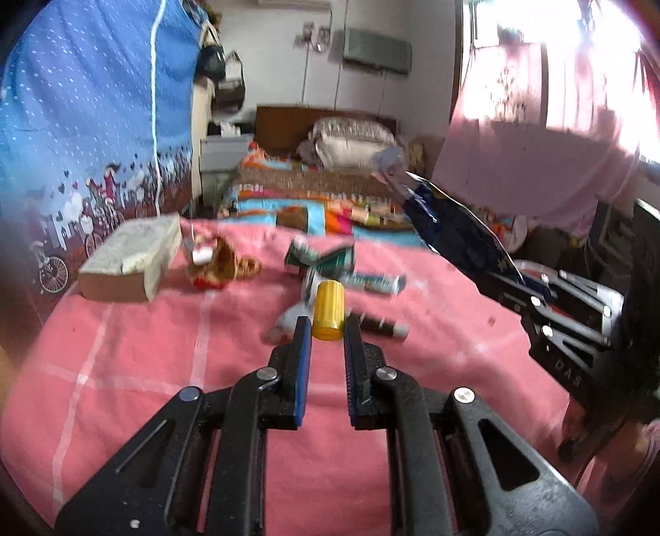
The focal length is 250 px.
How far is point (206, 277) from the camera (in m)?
0.201
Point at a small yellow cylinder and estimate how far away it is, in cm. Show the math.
Pixel: (328, 308)
Opposite edges: (313, 309), (344, 311)
Apparent size = √((344 − 313)² + (311 − 309)²) = 31 px
Real size ≈ 1.5 cm
Distance = focal length × real size / apparent size = 250 × 1.5 / 31 = 12.1 cm
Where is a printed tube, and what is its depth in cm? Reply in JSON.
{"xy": [373, 283], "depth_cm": 24.0}
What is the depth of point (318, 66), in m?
1.943
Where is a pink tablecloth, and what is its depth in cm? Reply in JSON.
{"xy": [124, 371], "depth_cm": 12.1}
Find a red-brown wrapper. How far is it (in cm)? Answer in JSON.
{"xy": [219, 264], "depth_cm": 20.9}
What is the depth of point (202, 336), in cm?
16.6
